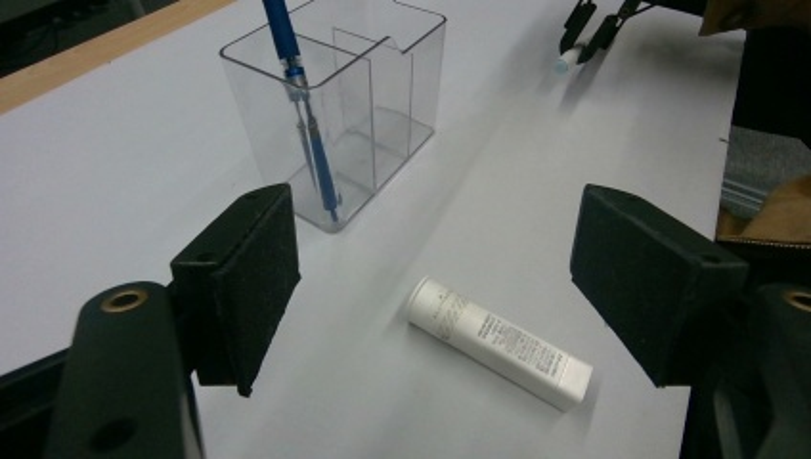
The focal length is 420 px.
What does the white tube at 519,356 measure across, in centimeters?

2.3

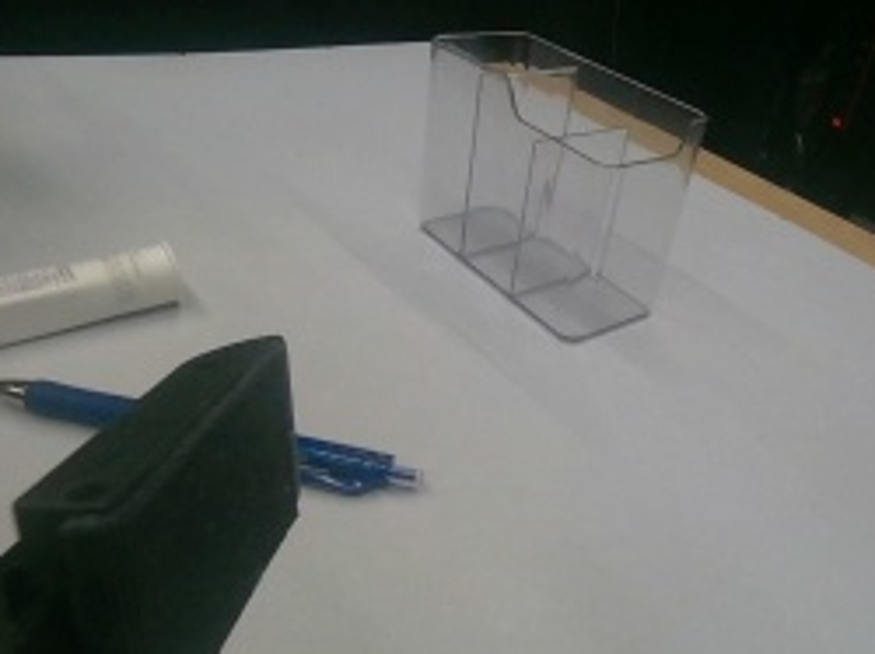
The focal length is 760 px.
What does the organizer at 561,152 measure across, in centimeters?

12.5

